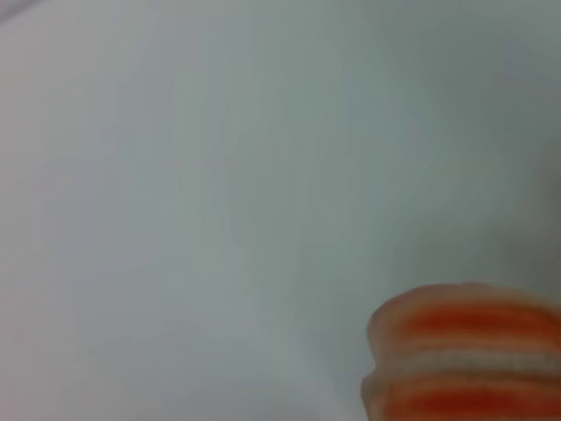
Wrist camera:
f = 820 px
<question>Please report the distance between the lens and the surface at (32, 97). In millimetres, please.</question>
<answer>327 mm</answer>
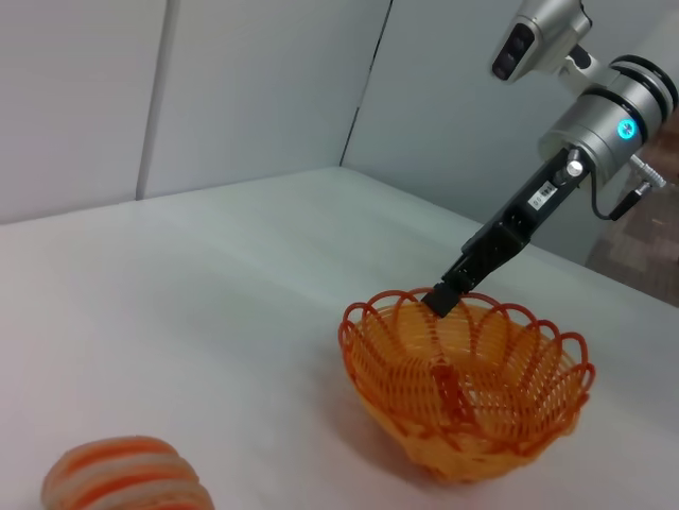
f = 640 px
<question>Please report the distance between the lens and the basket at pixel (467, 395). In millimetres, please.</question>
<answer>407 mm</answer>
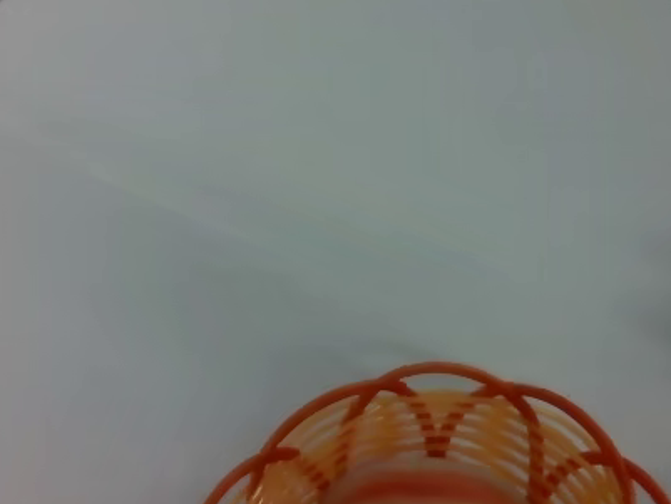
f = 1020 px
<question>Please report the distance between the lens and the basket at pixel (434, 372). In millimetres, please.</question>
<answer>333 mm</answer>
